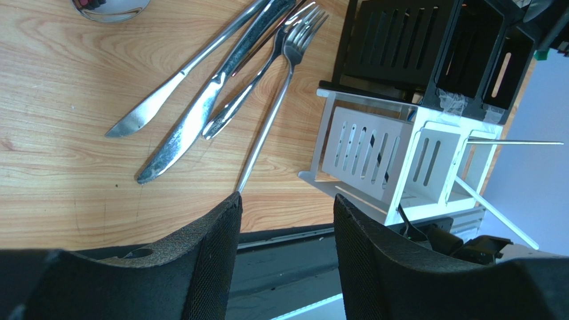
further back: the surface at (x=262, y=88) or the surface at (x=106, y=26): the surface at (x=262, y=88)
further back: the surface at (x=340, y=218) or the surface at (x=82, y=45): the surface at (x=82, y=45)
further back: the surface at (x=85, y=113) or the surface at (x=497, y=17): the surface at (x=497, y=17)
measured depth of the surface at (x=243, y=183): 0.310 metres
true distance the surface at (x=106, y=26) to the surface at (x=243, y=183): 0.180 metres
